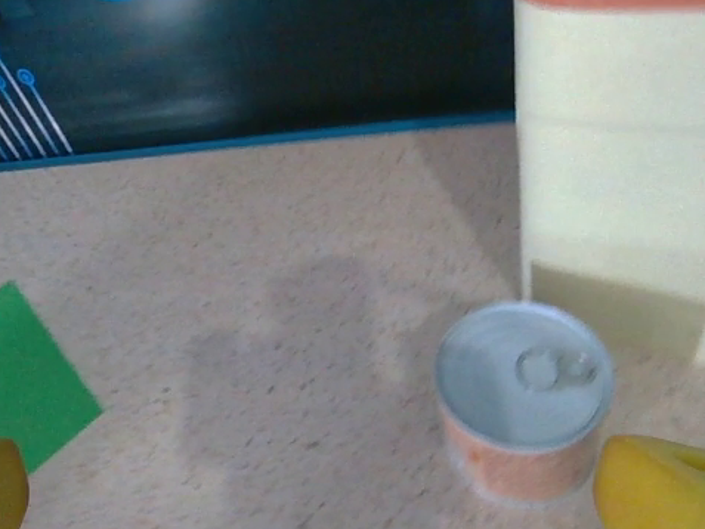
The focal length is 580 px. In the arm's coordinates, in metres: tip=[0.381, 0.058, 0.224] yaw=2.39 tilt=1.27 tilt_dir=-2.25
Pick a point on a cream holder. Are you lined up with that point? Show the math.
Cream holder: at (622, 160)
Spot straight below the gripper: below the picture
Offset right in the picture ≈ 0.110 m
Offset up in the picture ≈ 0.141 m
Picture right, in the arm's axes = (cos(yaw), sin(yaw)) = (cos(2.39), sin(2.39)) = (-0.731, 0.683)
Picture up, in the arm's axes = (-sin(yaw), cos(yaw)) = (-0.683, -0.731)
Move = offset right · picture right + offset up · picture up = 0.110 · (-0.731, 0.683) + 0.141 · (-0.683, -0.731) = (-0.177, -0.028) m
Goal = tip + move = (0.381, 0.058) + (-0.177, -0.028) = (0.204, 0.030) m
Distance to move = √((-0.177)² + (-0.028)²) = 0.179 m
Lined up (within 0.02 m)? 0.179 ≥ 0.02, so no
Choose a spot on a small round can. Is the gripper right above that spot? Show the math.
Small round can: at (522, 401)
Spot straight below the gripper: below the picture
Offset right in the picture ≈ 0.061 m
Offset up in the picture ≈ 0.091 m
Picture right, in the arm's axes = (cos(yaw), sin(yaw)) = (cos(2.39), sin(2.39)) = (-0.731, 0.683)
Picture up, in the arm's axes = (-sin(yaw), cos(yaw)) = (-0.683, -0.731)
Move = offset right · picture right + offset up · picture up = 0.061 · (-0.731, 0.683) + 0.091 · (-0.683, -0.731) = (-0.107, -0.025) m
Goal = tip + move = (0.381, 0.058) + (-0.107, -0.025) = (0.274, 0.033) m
Distance to move = √((-0.107)² + (-0.025)²) = 0.110 m
Lined up (within 0.02 m)? 0.110 ≥ 0.02, so no
